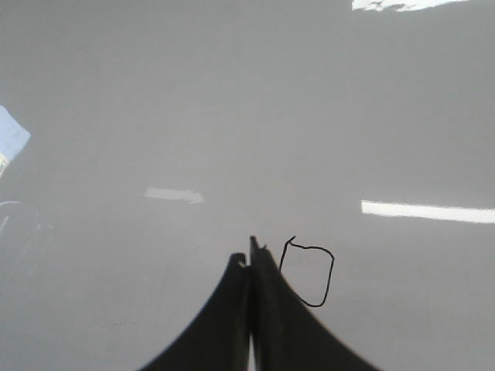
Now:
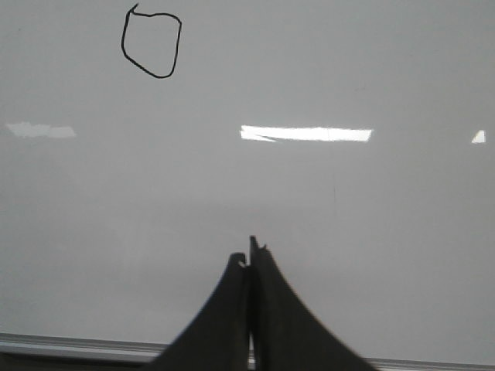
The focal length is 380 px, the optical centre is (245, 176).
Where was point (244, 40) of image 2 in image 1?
[396, 281]
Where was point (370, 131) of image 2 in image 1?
out of view
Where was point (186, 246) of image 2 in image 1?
out of view
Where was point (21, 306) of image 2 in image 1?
out of view
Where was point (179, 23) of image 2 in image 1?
[332, 258]
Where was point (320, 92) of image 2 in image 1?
[481, 348]
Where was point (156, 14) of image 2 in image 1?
[311, 247]
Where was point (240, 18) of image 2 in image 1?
[392, 259]
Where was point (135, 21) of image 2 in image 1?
[292, 251]
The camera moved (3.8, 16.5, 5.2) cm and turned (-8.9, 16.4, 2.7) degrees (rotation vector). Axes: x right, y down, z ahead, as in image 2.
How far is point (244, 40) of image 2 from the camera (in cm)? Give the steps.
Match in image 1: (396, 281)
Lens distortion: small
With the camera's turn undone = (396, 281) rotated by (8.9, -16.4, -2.7) degrees = (280, 210)
Disparity in y = 210 - 40 = 170 px
Pixels from centre = 210 - 176 = 34 px
Depth = (focal length · move down - pixels from centre · move ahead) / disparity = (380 · 16.5 - 34 · 5.2) / 170 = (6270 - 176.8) / 170 = 6093.2 / 170 = 35.8 cm
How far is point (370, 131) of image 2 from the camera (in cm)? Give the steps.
Match in image 1: out of view, so can't triangulate
Depth ≈ 34.8 cm
